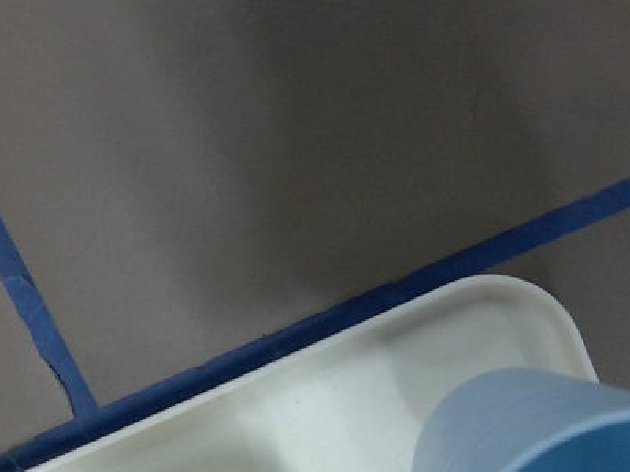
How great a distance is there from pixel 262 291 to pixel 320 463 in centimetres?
6.6

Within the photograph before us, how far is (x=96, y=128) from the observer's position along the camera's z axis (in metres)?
0.26

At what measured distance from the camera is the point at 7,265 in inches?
10.29

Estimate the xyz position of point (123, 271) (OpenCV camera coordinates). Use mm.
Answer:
(-67, 13, 260)

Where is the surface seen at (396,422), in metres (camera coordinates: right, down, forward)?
(0.029, 0.068, 0.259)

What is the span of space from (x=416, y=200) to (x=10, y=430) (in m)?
0.17

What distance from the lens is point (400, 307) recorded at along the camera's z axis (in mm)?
253

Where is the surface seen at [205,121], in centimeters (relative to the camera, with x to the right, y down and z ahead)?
(-3.7, -3.9, 25.6)

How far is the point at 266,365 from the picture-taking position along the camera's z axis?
9.96 inches

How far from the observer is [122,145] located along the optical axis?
257 mm

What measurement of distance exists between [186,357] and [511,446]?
140 millimetres

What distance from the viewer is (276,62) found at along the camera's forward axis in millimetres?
254

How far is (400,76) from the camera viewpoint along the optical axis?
0.834 feet

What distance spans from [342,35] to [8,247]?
136 mm

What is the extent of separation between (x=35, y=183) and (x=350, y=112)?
110 millimetres

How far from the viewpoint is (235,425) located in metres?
0.26

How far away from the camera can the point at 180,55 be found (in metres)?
0.25

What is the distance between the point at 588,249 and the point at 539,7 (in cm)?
8.6
